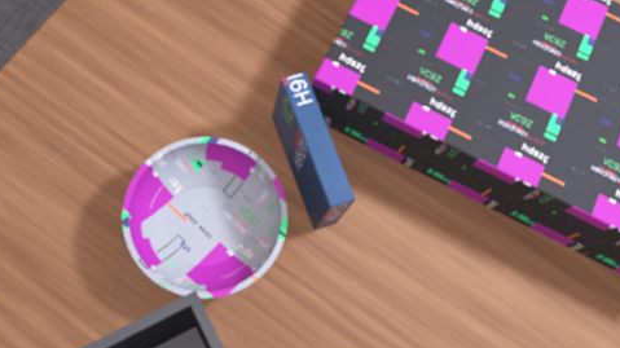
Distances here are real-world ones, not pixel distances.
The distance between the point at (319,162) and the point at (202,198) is 3.5 in.
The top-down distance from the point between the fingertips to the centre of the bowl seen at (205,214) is 4.3 in.
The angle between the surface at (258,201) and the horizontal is 48°.
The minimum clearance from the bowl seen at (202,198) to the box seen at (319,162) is 0.6 in.
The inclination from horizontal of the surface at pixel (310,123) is 0°.
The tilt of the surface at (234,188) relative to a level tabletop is 40°.
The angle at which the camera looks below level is 72°.
